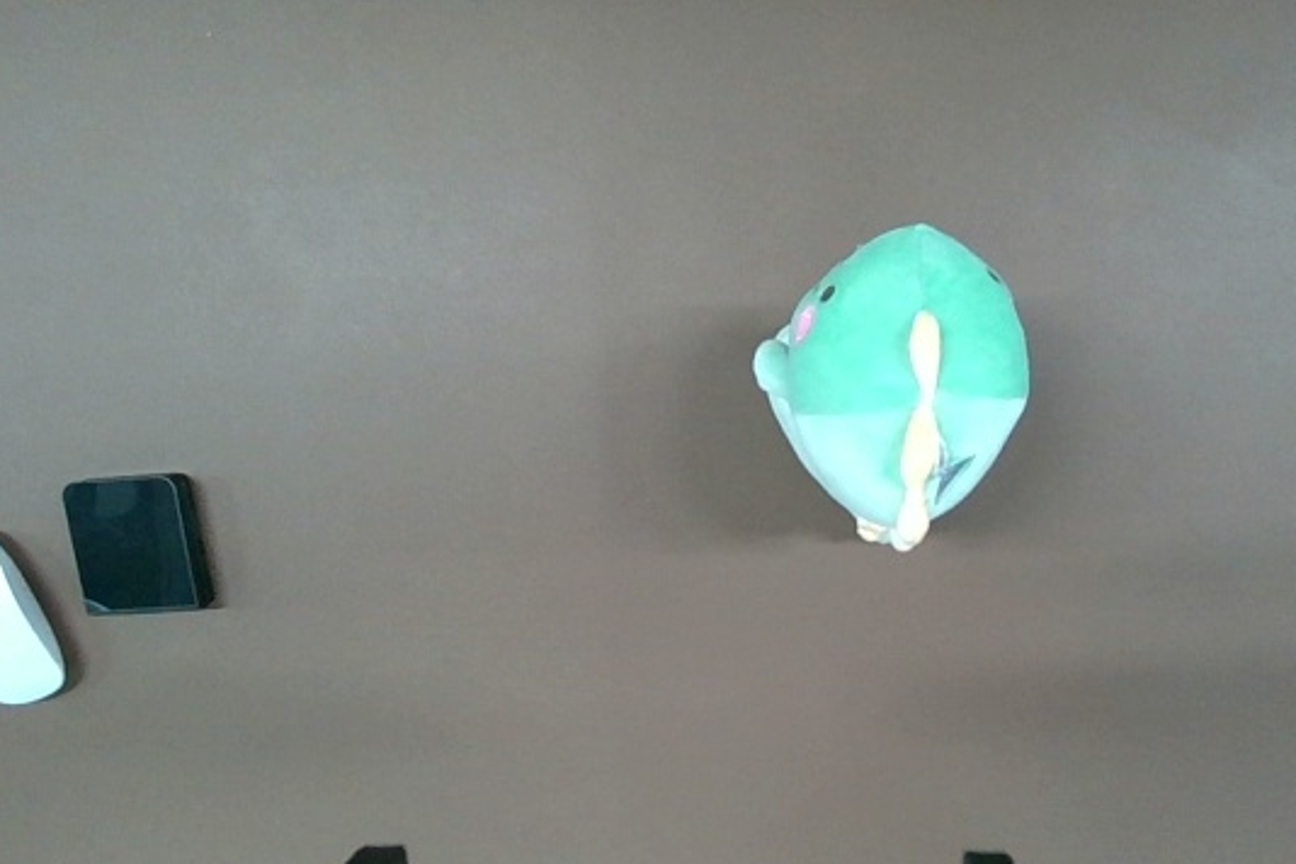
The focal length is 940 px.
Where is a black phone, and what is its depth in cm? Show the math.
Pixel: (137, 542)
Edges: (124, 477), (152, 612)
Apparent span = √((152 - 124)² + (612 - 477)²) = 138 px
Real span ≈ 8.5 cm
Distance = focal length · real span / apparent span = 940 · 8.5 / 138 = 57.9 cm
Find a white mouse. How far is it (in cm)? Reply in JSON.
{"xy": [18, 661], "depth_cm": 58.9}
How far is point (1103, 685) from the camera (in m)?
0.574
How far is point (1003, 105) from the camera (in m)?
0.517
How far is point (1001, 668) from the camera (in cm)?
57.5
